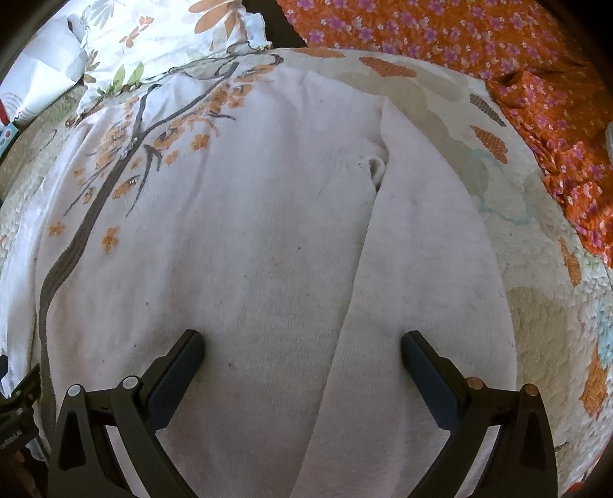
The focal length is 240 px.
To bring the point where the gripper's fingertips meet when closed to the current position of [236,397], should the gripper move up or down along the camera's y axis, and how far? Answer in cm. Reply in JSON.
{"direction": "down", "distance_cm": 2.3}

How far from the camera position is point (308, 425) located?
0.283 ft

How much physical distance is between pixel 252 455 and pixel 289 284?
0.283 feet

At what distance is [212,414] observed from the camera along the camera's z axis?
0.09 meters

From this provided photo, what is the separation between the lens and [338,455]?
8.0cm

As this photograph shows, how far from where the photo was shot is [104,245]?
0.12m

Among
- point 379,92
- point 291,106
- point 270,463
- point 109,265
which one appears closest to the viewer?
point 270,463

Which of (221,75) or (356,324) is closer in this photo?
(356,324)

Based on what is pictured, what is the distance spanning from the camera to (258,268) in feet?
0.38

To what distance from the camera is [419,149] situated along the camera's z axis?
0.14m

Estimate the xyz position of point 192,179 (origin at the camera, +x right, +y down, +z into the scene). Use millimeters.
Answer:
(-74, -56, 138)

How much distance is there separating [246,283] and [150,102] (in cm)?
31.1

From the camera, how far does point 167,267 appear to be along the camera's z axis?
0.11 meters

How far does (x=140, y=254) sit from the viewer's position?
116 mm

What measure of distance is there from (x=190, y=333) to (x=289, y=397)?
0.05 metres

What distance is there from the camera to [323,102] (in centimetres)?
17.9

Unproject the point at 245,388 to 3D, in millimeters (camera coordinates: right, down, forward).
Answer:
(-25, 55, 91)

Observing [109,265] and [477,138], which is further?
[477,138]

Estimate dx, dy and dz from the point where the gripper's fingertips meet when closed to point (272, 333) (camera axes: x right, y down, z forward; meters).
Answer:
(-0.015, -0.005, -0.027)

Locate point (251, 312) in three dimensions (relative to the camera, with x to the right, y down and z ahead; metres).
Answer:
(-0.024, 0.023, 0.106)

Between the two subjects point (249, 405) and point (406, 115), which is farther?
point (406, 115)

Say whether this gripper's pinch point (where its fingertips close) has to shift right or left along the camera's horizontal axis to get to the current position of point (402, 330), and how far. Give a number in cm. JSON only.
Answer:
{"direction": "right", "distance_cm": 4.6}

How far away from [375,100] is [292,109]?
0.293ft

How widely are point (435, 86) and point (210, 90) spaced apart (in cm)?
30.3

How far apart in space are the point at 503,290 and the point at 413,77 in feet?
1.02

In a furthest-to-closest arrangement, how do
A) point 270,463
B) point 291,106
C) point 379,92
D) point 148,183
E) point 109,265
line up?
1. point 379,92
2. point 291,106
3. point 148,183
4. point 109,265
5. point 270,463

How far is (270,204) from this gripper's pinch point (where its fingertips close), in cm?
7.3
